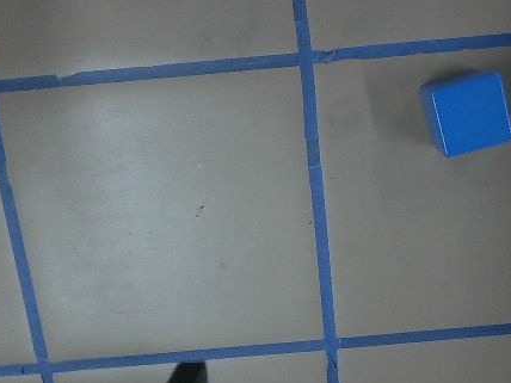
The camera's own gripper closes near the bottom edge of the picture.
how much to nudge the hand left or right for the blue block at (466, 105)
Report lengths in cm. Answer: About 7.9 centimeters right.
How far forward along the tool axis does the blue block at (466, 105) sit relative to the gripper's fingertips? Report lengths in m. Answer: 0.231 meters or so.
